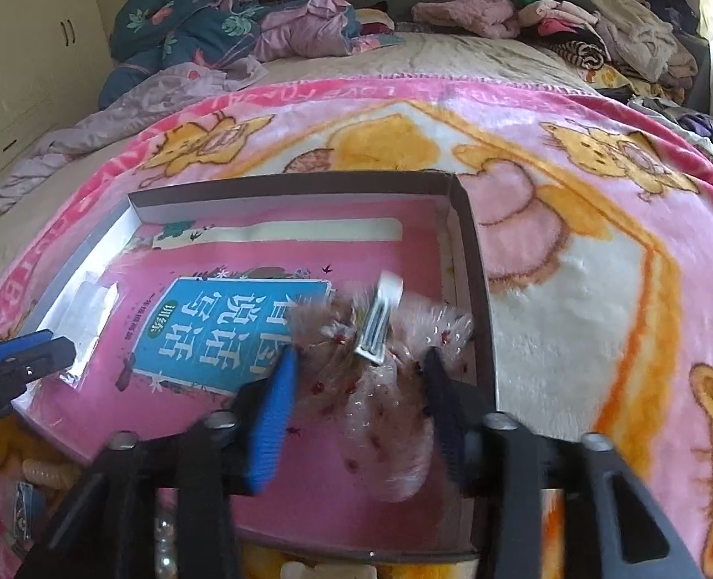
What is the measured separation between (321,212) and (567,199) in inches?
8.38

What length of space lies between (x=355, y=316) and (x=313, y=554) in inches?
3.72

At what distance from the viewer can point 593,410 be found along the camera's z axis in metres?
0.13

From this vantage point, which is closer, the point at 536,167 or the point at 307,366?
the point at 307,366

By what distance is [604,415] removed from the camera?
0.419 feet

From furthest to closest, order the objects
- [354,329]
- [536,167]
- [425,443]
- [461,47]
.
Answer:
[461,47] > [536,167] > [354,329] > [425,443]

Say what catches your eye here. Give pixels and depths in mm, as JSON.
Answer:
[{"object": "dark floral quilt", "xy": [179, 24], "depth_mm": 824}, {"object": "silver metal clasp", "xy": [375, 331], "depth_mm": 135}]

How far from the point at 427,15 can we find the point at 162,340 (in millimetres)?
1690

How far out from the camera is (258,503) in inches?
4.86

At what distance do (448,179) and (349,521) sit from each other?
0.701 feet

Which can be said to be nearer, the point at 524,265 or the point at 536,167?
the point at 524,265

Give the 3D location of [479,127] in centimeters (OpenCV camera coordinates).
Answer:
(15.2, -19.9, 36.8)

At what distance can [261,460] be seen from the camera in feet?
0.23

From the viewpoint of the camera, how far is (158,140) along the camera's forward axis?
17.95 inches

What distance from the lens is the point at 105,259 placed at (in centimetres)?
24.8

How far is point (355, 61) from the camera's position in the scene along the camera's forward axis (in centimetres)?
81.6

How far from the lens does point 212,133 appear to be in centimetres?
44.5

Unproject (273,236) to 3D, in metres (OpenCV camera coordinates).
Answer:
(-0.063, -0.040, 0.251)
